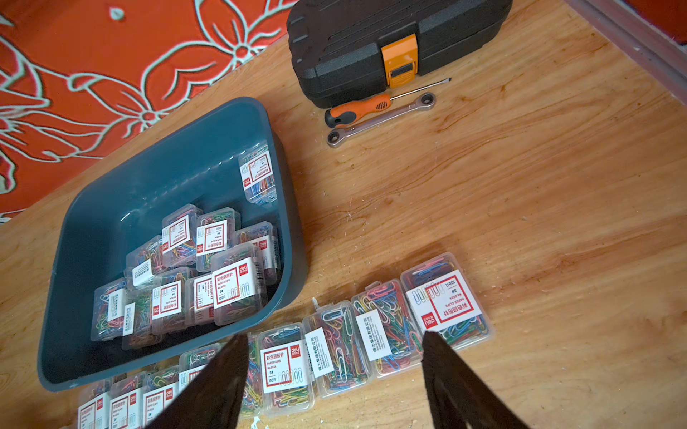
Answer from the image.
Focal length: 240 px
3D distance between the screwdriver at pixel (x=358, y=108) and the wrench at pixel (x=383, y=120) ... 0.03 m
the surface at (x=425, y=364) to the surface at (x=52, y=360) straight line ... 0.44 m
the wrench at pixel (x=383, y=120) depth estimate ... 0.30 m
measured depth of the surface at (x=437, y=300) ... 0.21 m
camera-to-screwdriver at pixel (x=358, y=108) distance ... 0.30 m
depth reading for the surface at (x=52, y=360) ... 0.29 m
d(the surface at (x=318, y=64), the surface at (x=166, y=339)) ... 0.36 m
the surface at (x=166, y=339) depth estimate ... 0.30 m
